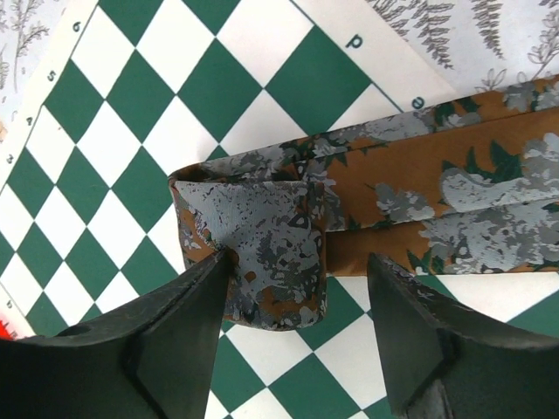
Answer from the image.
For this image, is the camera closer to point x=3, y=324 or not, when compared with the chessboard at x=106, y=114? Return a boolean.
False

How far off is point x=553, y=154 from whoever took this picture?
The depth is 12.5cm.

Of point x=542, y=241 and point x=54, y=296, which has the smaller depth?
Looks like point x=542, y=241.

